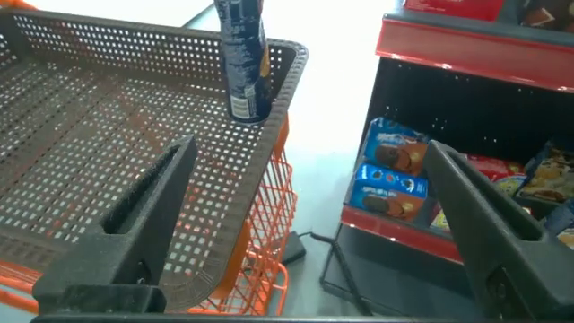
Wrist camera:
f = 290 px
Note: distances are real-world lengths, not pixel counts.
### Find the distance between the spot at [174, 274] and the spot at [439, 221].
0.557 m

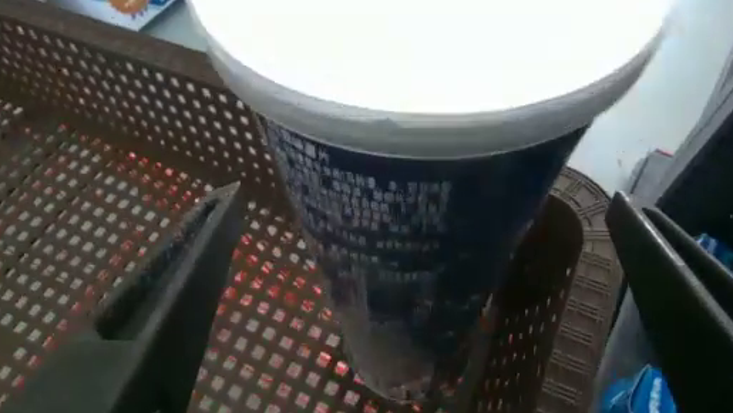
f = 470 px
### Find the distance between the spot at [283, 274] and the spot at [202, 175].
0.098 m

